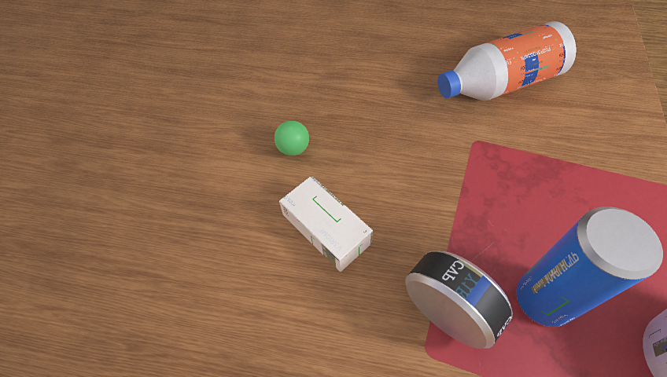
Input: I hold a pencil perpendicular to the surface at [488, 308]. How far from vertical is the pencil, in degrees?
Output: 32 deg
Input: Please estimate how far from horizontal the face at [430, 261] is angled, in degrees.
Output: 52 deg
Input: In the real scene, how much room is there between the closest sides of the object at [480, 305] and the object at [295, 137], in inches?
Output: 7.3 in
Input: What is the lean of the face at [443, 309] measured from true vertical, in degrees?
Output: 0 deg
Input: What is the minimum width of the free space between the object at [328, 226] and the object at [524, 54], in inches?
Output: 7.5 in
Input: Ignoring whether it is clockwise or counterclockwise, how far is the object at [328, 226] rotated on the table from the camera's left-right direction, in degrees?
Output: 47 deg
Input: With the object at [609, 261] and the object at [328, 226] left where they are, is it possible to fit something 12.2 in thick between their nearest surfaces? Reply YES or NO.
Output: NO
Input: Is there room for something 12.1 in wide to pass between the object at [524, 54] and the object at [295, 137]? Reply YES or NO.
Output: NO
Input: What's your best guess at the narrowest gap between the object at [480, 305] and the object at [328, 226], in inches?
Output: 2.1 in
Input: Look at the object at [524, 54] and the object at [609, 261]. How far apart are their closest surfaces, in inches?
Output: 8.2 in
